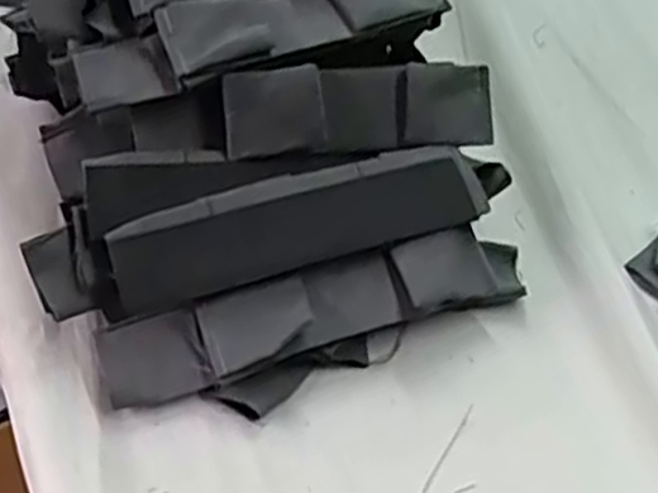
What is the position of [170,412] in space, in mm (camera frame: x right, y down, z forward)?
(-75, 78, 424)

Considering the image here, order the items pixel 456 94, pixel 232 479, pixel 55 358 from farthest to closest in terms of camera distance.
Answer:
1. pixel 456 94
2. pixel 55 358
3. pixel 232 479

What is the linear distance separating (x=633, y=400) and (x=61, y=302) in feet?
0.925

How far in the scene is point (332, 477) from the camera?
1.322 feet

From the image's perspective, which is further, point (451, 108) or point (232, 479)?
point (451, 108)

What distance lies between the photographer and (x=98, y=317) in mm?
443

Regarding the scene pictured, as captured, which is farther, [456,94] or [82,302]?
[456,94]

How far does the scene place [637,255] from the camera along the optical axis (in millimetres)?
496

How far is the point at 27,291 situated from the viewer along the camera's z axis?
471 mm

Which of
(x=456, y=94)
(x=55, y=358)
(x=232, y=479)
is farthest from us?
(x=456, y=94)

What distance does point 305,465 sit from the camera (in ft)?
1.338

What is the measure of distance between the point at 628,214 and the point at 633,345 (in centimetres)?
10.9

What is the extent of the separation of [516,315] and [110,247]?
211 millimetres

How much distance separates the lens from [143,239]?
0.431 meters

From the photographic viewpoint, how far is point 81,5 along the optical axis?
1.537ft

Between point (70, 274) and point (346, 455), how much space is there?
0.160m

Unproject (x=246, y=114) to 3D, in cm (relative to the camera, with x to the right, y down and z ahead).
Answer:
(-4.3, -6.9, 46.3)

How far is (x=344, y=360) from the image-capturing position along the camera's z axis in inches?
17.54

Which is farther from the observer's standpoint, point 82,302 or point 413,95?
point 413,95

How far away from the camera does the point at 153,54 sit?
1.523 ft

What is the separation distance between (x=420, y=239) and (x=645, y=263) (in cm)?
13.4

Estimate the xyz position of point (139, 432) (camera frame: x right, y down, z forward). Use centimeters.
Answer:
(-8.8, 8.7, 41.8)

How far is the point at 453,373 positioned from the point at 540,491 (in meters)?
0.073
